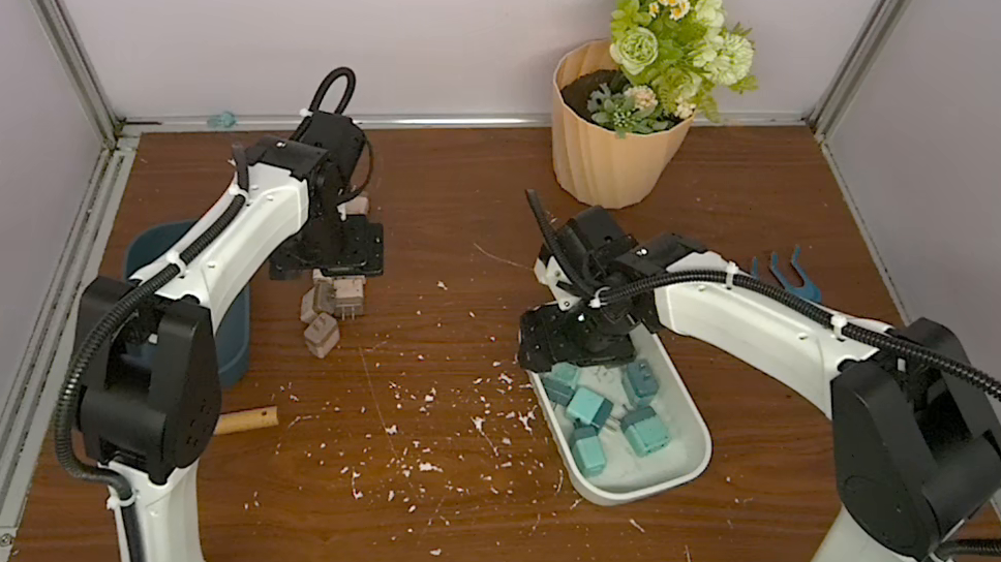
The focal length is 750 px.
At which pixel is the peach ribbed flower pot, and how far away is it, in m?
(597, 164), 1.031 m
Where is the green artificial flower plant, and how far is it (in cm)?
(673, 40), 94.4 cm
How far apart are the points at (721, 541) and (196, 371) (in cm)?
63.1
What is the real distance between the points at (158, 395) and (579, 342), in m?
0.45
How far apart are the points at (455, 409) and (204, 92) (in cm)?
66.7
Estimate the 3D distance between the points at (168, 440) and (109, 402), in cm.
5.3
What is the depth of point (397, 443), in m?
0.89
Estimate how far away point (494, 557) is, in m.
0.82
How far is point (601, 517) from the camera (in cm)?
83.6
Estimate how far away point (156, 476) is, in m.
0.54
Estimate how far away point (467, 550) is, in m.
0.82
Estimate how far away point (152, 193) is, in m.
1.16
